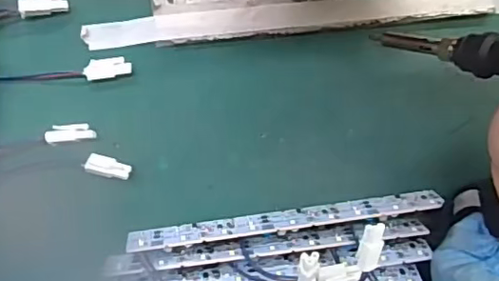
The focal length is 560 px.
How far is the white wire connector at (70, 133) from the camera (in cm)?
32.4
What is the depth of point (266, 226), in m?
0.329
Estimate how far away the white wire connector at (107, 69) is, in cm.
33.2
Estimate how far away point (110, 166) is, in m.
0.326
